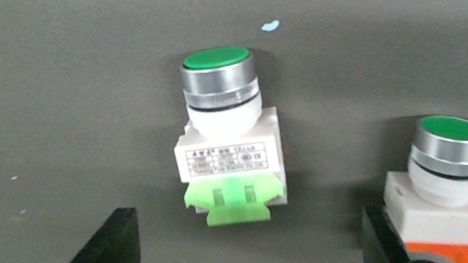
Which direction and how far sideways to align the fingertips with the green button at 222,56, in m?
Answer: 0.010 metres to the left
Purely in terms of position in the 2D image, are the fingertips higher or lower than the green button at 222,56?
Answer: lower
